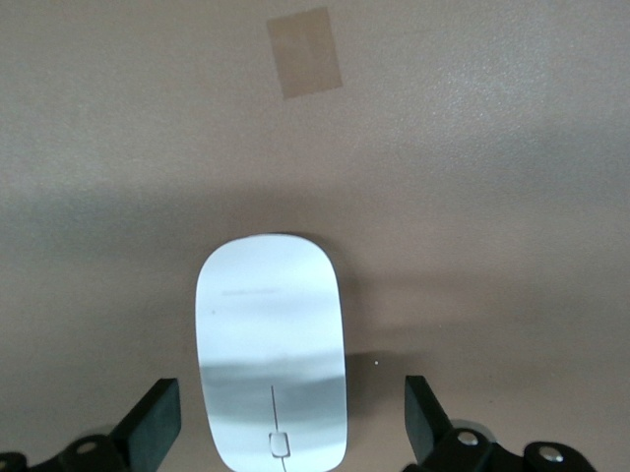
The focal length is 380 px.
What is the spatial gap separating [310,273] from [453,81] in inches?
3.65

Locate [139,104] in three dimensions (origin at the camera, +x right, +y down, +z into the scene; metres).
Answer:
(-0.069, -0.053, 0.147)

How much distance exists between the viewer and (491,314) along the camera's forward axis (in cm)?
16.4

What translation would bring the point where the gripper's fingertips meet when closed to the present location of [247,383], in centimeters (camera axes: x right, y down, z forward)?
(-2.0, 0.0, 0.0)

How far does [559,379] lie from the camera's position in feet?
0.560

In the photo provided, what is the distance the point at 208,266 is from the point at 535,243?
0.136m

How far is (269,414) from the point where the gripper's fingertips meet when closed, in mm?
19

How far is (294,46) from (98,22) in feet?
0.241

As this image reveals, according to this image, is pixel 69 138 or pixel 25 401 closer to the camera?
pixel 69 138

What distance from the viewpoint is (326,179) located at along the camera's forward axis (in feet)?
0.500

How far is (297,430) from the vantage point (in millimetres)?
170

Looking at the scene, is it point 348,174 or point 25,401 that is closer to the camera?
point 348,174

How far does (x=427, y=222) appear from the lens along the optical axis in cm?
15.6

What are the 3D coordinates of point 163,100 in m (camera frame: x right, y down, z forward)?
(-0.060, -0.054, 0.146)

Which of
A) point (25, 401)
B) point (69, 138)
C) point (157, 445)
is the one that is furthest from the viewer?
point (25, 401)

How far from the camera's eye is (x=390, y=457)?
18.0cm

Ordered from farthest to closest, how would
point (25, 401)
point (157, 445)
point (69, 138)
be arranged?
point (25, 401) → point (69, 138) → point (157, 445)

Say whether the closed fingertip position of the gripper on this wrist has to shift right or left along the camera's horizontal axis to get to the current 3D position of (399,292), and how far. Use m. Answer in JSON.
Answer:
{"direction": "right", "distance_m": 0.045}

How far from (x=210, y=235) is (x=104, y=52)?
0.260 feet

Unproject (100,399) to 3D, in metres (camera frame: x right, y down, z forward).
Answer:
(-0.100, 0.074, 0.175)

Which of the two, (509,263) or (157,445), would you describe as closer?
(157,445)

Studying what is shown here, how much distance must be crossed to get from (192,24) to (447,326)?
0.521 feet

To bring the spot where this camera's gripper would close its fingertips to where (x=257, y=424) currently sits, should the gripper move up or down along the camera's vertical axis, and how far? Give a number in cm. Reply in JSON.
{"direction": "down", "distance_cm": 2.0}

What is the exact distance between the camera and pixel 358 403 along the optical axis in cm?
17.4

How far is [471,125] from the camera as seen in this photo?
14.8 centimetres

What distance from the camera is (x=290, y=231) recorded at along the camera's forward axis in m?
0.157
